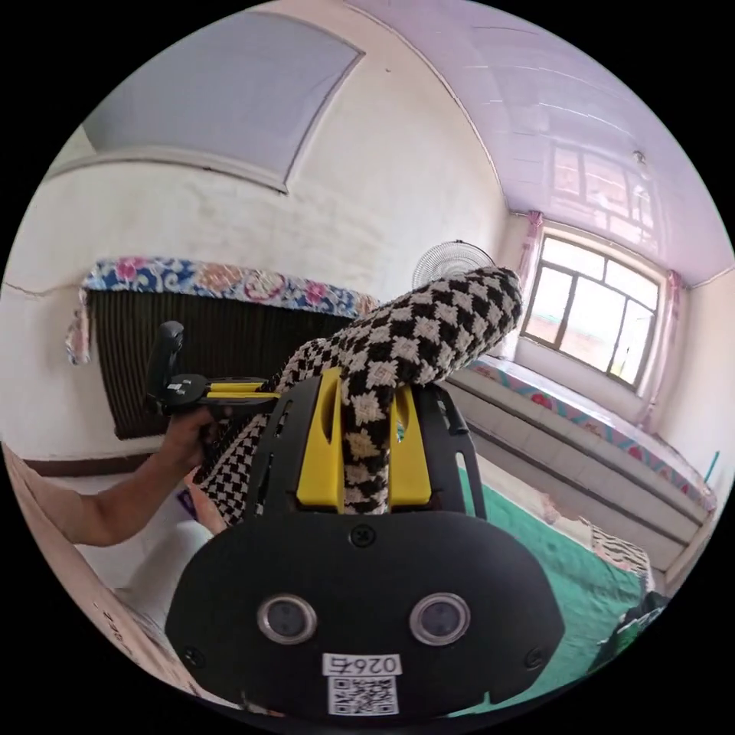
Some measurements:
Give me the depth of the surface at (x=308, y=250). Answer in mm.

1102

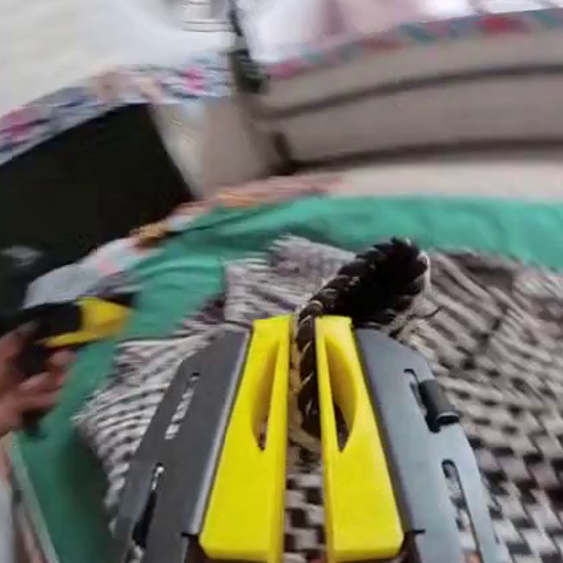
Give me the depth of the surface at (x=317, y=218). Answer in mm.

837

